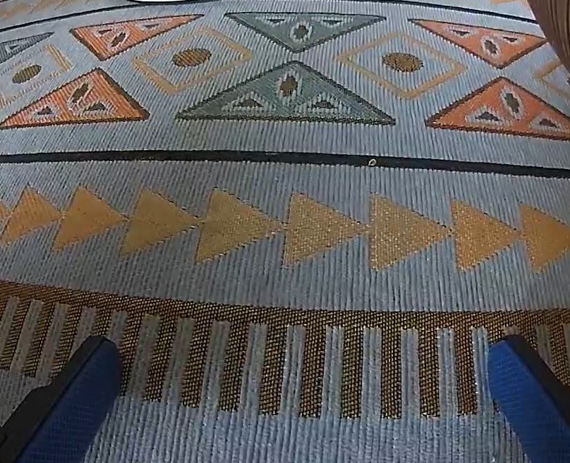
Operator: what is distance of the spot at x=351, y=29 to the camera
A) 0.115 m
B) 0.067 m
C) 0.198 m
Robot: C
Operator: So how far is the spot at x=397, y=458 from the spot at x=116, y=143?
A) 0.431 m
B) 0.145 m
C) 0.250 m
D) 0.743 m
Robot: B
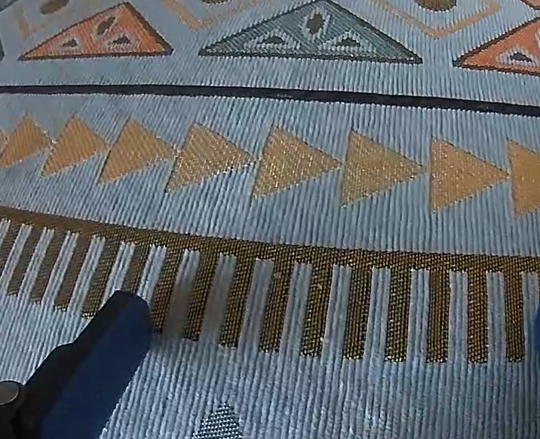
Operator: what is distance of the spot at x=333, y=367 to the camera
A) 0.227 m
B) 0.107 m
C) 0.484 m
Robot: B
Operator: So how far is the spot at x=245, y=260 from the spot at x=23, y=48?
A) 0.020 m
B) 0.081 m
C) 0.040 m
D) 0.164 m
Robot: D
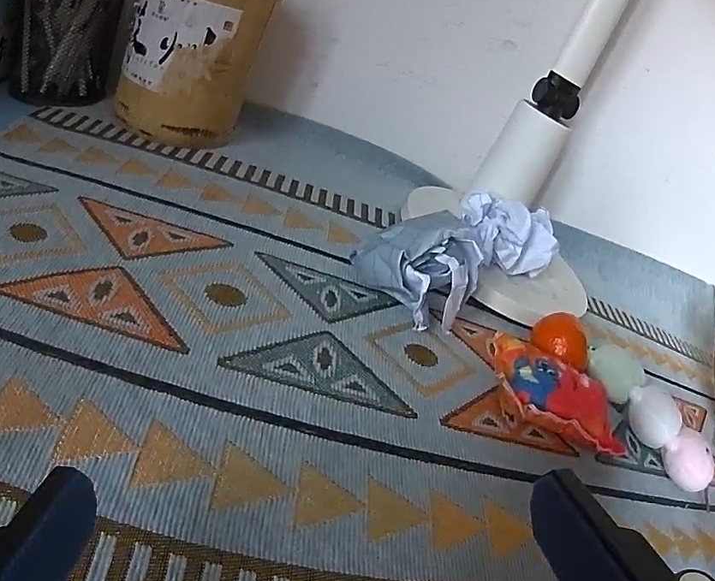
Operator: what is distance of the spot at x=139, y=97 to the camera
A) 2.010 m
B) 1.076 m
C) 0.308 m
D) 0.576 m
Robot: C
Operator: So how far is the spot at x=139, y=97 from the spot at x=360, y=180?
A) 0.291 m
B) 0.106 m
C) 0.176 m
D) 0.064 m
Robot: C
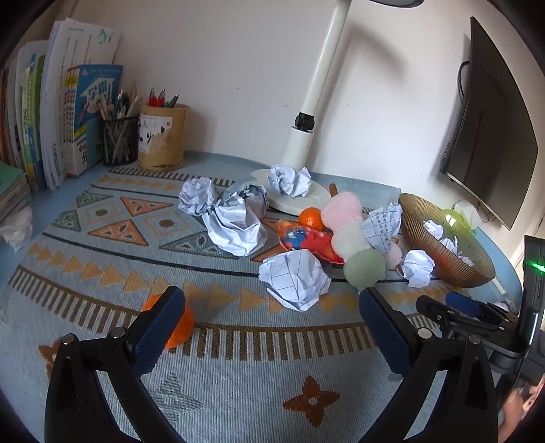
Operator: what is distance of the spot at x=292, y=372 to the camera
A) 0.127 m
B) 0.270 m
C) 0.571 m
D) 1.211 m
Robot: A
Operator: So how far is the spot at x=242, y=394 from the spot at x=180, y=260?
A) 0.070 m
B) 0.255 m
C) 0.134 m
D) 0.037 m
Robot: C
